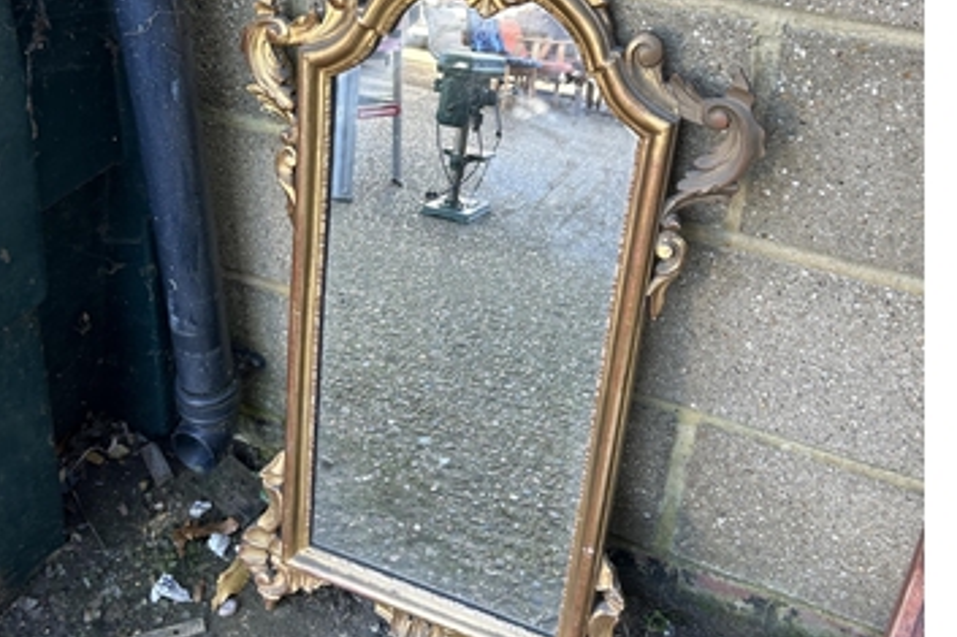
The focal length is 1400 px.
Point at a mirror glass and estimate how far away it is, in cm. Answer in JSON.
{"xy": [467, 304], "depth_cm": 132.4}
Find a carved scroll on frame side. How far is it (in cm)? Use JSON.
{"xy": [703, 172], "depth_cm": 118.2}
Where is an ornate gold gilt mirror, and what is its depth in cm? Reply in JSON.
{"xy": [475, 264], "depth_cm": 129.7}
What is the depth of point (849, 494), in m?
1.344
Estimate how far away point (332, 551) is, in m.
1.480
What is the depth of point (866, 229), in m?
1.218
